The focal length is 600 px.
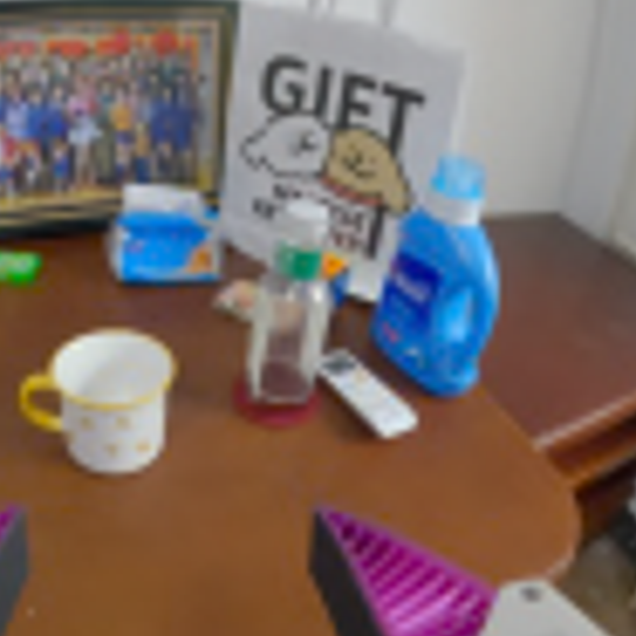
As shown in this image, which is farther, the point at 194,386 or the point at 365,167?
the point at 365,167

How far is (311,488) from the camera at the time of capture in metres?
0.515

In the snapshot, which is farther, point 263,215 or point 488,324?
point 263,215

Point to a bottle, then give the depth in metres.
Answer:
(290, 324), 0.519 metres

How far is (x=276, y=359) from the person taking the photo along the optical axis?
1.760ft

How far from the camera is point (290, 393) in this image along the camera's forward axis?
0.557 metres

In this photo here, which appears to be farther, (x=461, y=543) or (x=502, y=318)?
(x=502, y=318)

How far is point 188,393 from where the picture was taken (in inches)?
23.04

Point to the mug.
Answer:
[106,400]

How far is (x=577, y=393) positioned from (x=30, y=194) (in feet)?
2.765

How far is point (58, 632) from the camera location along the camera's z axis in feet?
1.139

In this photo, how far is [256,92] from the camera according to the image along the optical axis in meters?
0.721

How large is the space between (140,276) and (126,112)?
252 mm

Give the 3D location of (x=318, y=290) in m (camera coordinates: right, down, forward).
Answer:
(0.001, -0.023, 0.518)

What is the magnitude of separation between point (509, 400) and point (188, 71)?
0.645m

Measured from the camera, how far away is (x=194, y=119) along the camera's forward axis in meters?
0.834

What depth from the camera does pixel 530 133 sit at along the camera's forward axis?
1317 mm

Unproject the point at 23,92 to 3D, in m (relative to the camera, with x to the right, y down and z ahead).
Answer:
(-0.384, -0.308, 0.694)

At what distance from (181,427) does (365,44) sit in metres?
0.462
